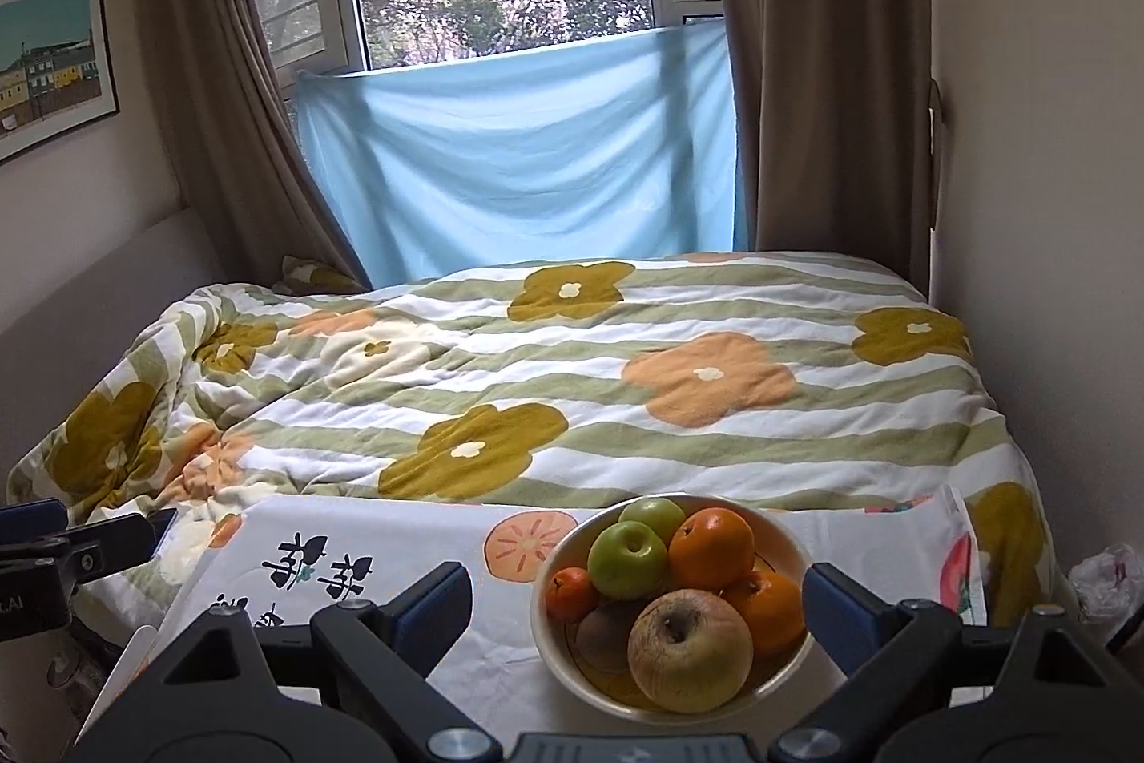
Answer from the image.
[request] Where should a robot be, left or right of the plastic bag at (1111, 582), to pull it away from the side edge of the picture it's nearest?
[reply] left
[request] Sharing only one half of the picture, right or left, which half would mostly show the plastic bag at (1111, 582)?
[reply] right
